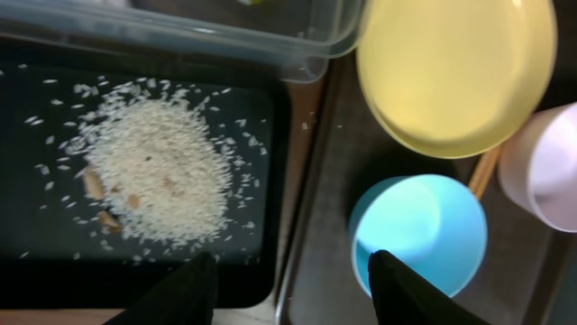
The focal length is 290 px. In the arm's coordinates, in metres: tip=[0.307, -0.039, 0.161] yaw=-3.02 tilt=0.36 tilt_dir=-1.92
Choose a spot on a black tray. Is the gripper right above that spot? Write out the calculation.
Black tray: pixel (50, 281)
Spot straight below the gripper: (258, 175)
Error right in the image ~ -0.176 m
Error up in the image ~ -0.087 m
Image right, in the arm's axes = (cos(yaw), sin(yaw)) = (cos(-3.02), sin(-3.02)) = (-0.993, -0.121)
Image up, in the arm's axes = (-sin(yaw), cos(yaw)) = (0.121, -0.993)
Move = error right * image right + error up * image up = -0.176 * (-0.993, -0.121) + (-0.087) * (0.121, -0.993) = (0.164, 0.108) m
Target = tip + move = (0.307, -0.039) + (0.164, 0.108) = (0.471, 0.069) m
Distance to move = sqrt(0.164**2 + 0.108**2) = 0.196 m
Lined up (within 0.02 m)? 0.196 >= 0.02, so no
